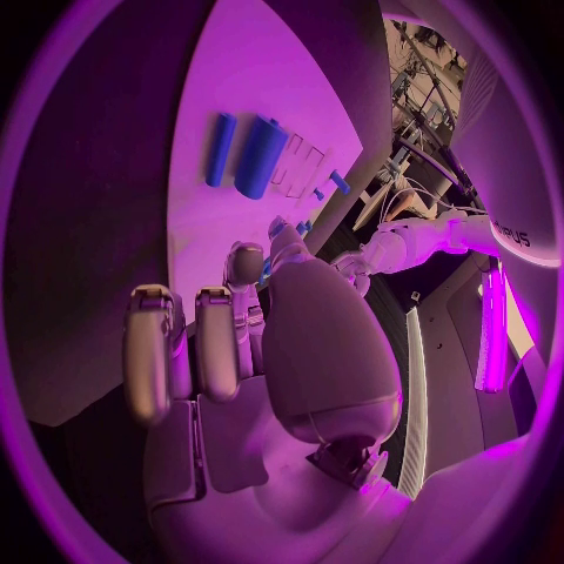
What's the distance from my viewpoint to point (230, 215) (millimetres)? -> Point (230, 215) sits about 187 millimetres away.
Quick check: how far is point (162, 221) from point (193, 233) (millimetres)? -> They're about 41 millimetres apart.
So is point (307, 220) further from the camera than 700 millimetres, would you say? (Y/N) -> N.
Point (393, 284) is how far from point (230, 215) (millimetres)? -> I get 2966 millimetres.
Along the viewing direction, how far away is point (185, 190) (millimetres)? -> About 117 millimetres from the camera.
